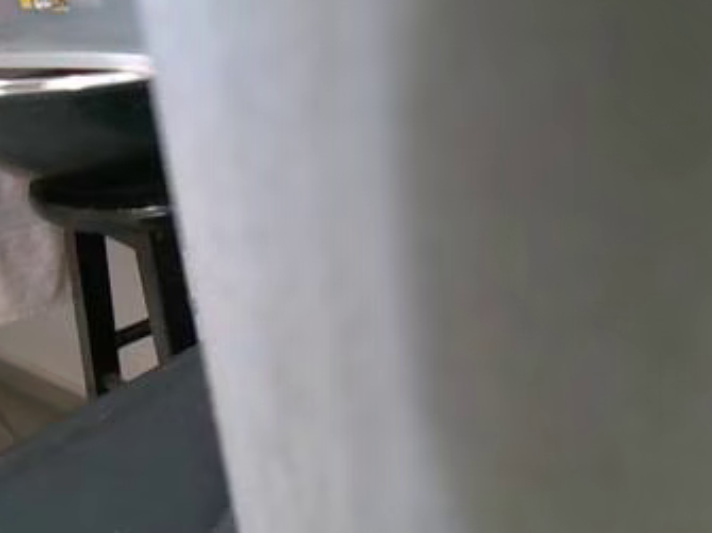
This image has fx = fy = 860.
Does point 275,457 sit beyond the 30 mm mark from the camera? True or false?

True.

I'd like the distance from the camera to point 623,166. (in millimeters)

44 mm.

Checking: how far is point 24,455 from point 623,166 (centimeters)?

41.5 cm.

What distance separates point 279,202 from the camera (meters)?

0.051 m.

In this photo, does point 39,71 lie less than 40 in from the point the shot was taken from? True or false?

True.

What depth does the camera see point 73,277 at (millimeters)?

873 mm.

